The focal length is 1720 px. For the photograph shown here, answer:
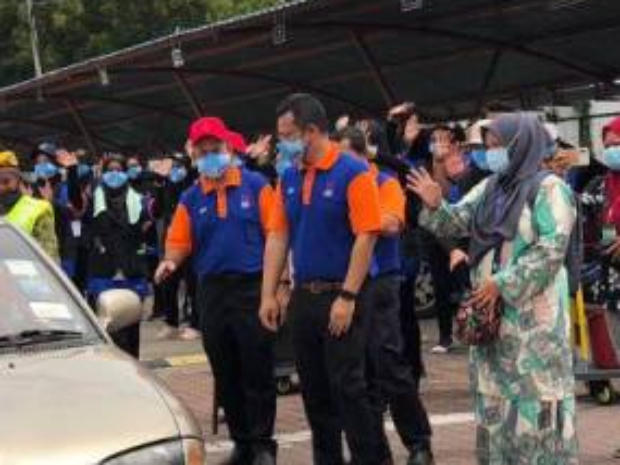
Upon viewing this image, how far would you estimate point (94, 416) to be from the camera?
5655 millimetres

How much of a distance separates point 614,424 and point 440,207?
298 centimetres

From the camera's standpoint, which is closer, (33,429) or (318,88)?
(33,429)

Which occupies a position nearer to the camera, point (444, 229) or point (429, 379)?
point (444, 229)

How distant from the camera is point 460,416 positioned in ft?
38.3

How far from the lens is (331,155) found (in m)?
8.54

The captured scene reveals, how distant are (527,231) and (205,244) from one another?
85.9 inches

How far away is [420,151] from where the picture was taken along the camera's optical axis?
11.6 meters

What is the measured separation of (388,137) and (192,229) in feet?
6.02

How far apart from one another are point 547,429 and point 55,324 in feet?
9.31

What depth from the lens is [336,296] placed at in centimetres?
850

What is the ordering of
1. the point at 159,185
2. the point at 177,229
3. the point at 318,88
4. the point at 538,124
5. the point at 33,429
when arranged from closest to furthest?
1. the point at 33,429
2. the point at 538,124
3. the point at 177,229
4. the point at 159,185
5. the point at 318,88

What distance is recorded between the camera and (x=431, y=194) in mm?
8409

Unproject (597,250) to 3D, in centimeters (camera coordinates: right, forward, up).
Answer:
(180, 1082, -12)

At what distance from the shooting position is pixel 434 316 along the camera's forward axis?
19093 mm

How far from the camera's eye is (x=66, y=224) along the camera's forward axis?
60.9 feet

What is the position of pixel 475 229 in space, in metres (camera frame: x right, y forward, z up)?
(0.82, 8.57, 0.02)

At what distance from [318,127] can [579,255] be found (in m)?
1.89

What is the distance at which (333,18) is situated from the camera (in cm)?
1762

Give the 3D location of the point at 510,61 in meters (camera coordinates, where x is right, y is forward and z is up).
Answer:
(2.41, 20.88, 2.05)

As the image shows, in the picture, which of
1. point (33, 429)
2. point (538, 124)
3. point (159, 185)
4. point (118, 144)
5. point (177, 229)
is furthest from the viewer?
point (118, 144)

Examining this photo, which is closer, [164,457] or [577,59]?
[164,457]

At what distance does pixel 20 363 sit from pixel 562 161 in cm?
518
